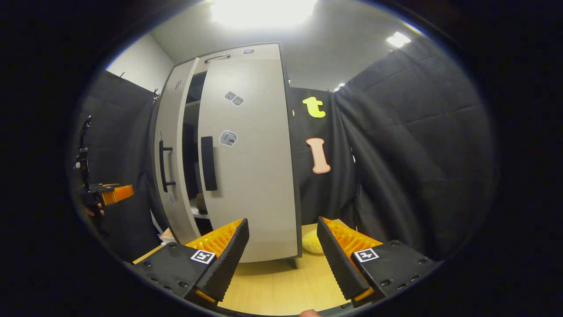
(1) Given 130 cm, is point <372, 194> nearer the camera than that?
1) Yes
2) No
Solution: 1) Yes
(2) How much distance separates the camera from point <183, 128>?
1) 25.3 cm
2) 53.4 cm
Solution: 2) 53.4 cm
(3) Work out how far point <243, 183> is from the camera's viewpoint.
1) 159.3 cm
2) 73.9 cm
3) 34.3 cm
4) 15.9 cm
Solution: 3) 34.3 cm
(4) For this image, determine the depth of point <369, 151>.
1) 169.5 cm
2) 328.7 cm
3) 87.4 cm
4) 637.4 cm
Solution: 3) 87.4 cm
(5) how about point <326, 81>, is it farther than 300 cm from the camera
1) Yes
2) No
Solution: 2) No
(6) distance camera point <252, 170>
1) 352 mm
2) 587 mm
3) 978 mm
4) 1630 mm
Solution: 1) 352 mm
